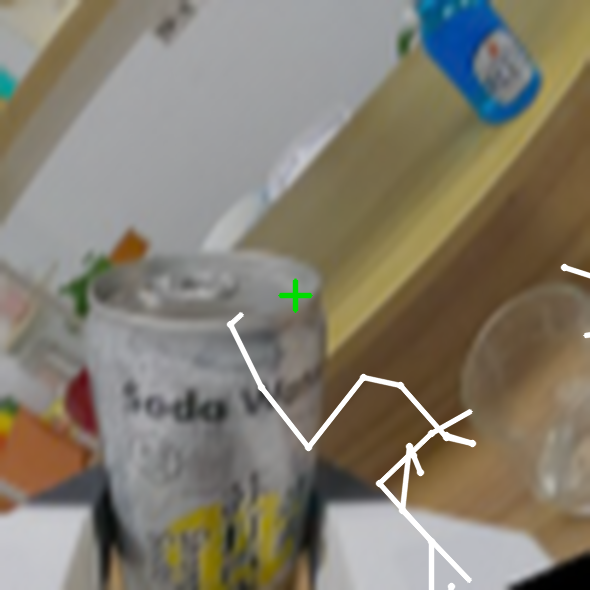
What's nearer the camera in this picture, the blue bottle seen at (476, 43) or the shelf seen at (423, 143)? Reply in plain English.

Depth-wise, of the blue bottle seen at (476, 43) and the shelf seen at (423, 143), the nearer is the blue bottle.

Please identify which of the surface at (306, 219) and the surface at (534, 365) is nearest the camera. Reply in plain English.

Comparing the surface at (306, 219) and the surface at (534, 365), the smaller distance from the camera belongs to the surface at (534, 365).

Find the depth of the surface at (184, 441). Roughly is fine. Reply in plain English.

From the viewpoint of this photo, the surface at (184, 441) is 0.09 metres away.

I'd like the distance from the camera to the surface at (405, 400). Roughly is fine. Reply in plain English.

Seen from the camera, the surface at (405, 400) lies at a depth of 0.40 metres.

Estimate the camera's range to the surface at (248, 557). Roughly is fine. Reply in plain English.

From where the picture was taken, the surface at (248, 557) is about 0.10 metres away.

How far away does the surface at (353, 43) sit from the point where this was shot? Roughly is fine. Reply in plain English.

The estimated depth of the surface at (353, 43) from the camera is 1.87 metres.

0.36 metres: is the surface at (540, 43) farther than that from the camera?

No.

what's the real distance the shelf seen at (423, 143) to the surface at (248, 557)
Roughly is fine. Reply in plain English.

The real-world distance between the shelf seen at (423, 143) and the surface at (248, 557) is approximately 0.23 metres.

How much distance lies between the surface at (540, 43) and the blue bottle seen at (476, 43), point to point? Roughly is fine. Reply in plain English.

Between the surface at (540, 43) and the blue bottle seen at (476, 43), the distance is 0.07 metres.

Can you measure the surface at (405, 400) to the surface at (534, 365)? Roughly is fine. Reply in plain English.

Straight-line distance, the surface at (405, 400) to the surface at (534, 365): 0.20 metres.

